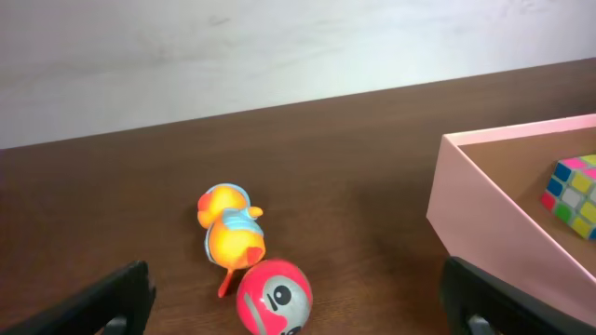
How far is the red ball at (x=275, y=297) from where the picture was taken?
213 millimeters.

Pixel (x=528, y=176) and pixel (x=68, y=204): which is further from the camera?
Pixel (x=68, y=204).

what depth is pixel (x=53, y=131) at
586 millimeters.

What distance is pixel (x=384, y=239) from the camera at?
307 millimeters.

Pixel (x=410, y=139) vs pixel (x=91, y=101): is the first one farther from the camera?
No.

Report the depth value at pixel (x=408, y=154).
428 millimeters.

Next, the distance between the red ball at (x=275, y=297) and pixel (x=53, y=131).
618 millimeters.

